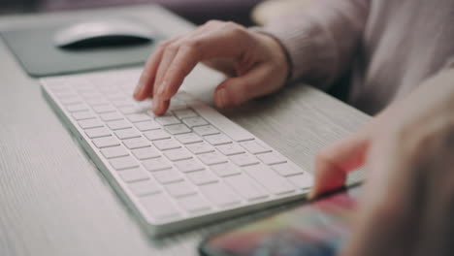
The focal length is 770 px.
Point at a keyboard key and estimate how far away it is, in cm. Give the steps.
Pixel: (223, 123)
Edges: (194, 105), (249, 140)
Apparent size = sqrt((249 - 194)^2 + (140 - 105)^2) = 65 px
True size: about 5.6 cm
Depth = focal length * true size / apparent size = 770 * 5.6 / 65 = 66.3 cm
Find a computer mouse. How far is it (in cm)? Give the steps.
Pixel: (103, 34)
Edges: (53, 38), (152, 31)
Apparent size = sqrt((152 - 53)^2 + (38 - 31)^2) = 99 px
True size: about 11.3 cm
Depth = focal length * true size / apparent size = 770 * 11.3 / 99 = 87.9 cm
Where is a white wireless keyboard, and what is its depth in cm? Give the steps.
Pixel: (171, 152)
Edges: (43, 90), (301, 197)
Apparent size = sqrt((301 - 43)^2 + (197 - 90)^2) = 279 px
True size: about 21.4 cm
Depth = focal length * true size / apparent size = 770 * 21.4 / 279 = 59.1 cm
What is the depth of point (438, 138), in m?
0.454
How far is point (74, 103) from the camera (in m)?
0.687
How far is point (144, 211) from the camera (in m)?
0.522
